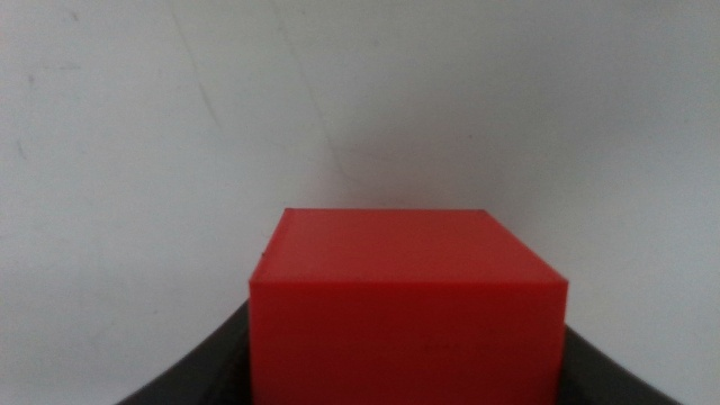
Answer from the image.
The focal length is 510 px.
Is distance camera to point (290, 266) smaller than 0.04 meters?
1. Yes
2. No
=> 2
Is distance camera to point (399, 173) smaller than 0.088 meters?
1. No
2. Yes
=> 1
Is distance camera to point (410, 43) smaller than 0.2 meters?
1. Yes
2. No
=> 1
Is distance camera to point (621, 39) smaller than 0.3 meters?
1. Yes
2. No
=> 1
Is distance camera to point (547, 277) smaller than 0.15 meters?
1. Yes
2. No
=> 1
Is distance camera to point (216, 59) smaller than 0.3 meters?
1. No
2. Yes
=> 2
